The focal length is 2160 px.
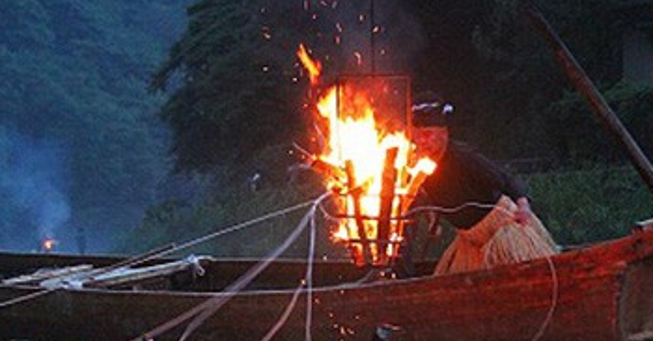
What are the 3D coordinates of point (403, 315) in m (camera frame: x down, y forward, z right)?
(1.16, 17.26, 0.62)

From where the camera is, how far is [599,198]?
39.6 m

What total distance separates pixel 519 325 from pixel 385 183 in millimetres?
1693

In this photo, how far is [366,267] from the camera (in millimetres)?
19226

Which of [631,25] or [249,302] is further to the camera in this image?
[631,25]

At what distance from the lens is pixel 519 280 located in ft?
54.7

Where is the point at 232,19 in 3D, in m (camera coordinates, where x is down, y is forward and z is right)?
(-4.18, 59.75, -2.60)

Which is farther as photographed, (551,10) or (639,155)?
(551,10)

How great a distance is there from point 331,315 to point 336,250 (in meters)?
24.7

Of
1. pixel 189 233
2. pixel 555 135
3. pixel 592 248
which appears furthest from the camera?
pixel 189 233

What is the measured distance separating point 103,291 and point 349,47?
106ft

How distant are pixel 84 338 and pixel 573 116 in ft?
85.3

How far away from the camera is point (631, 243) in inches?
633

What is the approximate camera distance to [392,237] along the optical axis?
59.3 feet

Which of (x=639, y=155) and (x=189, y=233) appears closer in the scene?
(x=639, y=155)

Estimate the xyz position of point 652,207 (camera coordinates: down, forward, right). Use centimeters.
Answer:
(65, 3805, 568)

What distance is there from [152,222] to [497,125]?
1723cm

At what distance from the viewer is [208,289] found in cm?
2206

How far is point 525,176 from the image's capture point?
145 feet

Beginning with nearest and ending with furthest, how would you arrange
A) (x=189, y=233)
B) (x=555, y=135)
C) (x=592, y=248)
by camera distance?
(x=592, y=248)
(x=555, y=135)
(x=189, y=233)

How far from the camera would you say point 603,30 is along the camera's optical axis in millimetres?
49039

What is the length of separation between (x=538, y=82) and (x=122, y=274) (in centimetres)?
2813

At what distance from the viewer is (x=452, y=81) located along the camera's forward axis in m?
53.1
